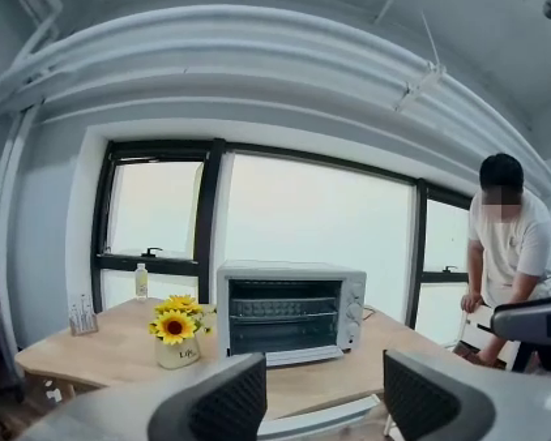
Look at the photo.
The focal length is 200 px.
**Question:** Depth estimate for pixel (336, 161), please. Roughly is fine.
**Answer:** Approximately 145 cm.

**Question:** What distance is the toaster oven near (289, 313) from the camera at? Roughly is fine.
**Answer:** 51 cm or so.

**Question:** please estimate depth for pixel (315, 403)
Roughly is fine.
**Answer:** 30 cm or so.

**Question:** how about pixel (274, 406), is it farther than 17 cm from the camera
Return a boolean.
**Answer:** True

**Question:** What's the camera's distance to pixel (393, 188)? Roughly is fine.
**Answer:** 149 cm from the camera.

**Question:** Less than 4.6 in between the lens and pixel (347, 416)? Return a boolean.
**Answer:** False

